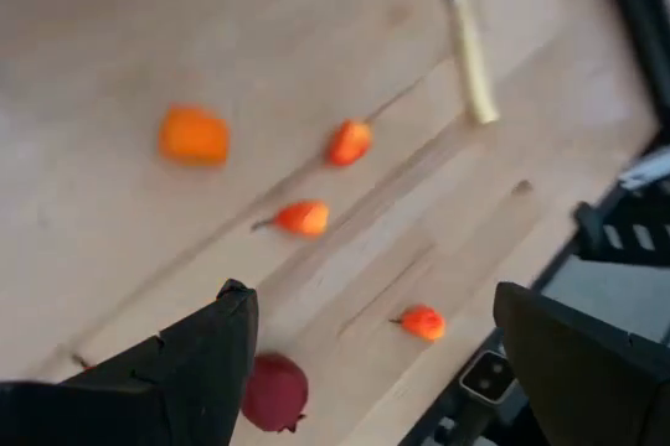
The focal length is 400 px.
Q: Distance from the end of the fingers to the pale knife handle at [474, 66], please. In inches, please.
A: Around 12.4in, I'd say.
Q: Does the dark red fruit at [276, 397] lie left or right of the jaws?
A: Left, no doubt.
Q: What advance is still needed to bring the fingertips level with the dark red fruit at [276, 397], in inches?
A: That'd be 3.9in.
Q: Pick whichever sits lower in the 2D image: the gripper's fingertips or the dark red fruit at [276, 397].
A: In the 2D image, the dark red fruit at [276, 397] appears lower than the gripper's fingertips.
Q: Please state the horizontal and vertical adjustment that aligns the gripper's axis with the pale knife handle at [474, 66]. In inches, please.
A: Move the gripper 4.3in to the right and 2.7in up.
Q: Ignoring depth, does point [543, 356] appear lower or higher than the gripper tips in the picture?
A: Point [543, 356] is lower in the picture.
